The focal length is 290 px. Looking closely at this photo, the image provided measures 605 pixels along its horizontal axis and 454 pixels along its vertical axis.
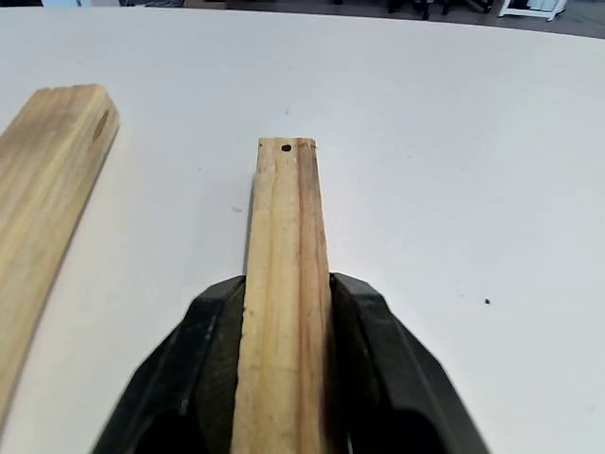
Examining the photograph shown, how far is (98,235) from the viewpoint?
12.4cm

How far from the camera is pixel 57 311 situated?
4.09 inches

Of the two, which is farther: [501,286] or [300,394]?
[501,286]

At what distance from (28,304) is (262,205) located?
0.279 ft

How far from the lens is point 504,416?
8.8cm

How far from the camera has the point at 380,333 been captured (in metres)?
0.064

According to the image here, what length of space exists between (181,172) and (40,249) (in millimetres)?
66

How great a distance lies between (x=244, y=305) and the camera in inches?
3.43

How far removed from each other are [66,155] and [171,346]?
0.364ft

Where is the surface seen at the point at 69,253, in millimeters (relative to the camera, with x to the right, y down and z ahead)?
(-95, 2, 119)

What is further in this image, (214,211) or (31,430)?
(214,211)

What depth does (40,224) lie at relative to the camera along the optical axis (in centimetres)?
10.5

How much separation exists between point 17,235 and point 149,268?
42 mm

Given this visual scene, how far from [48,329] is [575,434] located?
174 mm

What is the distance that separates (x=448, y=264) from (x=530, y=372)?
0.143 feet

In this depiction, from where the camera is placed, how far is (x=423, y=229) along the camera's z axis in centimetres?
12.5

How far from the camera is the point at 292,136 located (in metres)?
0.160

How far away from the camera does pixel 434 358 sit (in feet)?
0.200

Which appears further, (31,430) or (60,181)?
(60,181)

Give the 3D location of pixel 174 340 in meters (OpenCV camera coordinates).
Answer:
(-0.027, 0.020, 0.063)

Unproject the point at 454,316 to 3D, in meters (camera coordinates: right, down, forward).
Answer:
(0.056, 0.024, 0.104)
